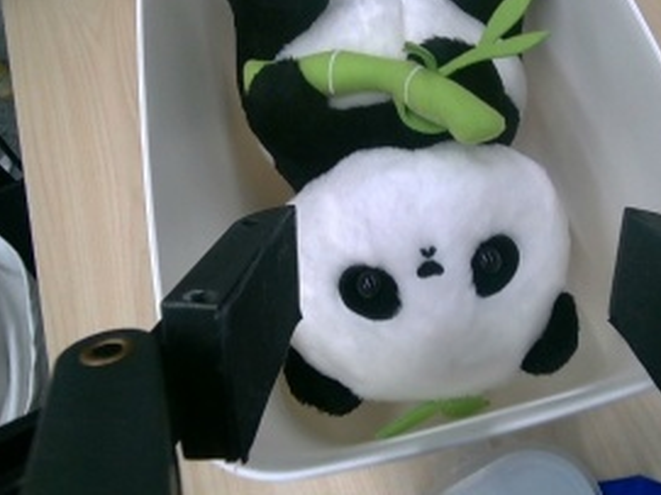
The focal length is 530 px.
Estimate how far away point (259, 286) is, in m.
0.079
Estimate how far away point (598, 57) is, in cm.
23.8
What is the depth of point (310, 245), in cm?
21.8
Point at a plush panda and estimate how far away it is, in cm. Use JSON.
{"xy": [437, 310], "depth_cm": 20.2}
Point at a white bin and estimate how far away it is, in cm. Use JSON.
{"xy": [201, 154], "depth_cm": 23.5}
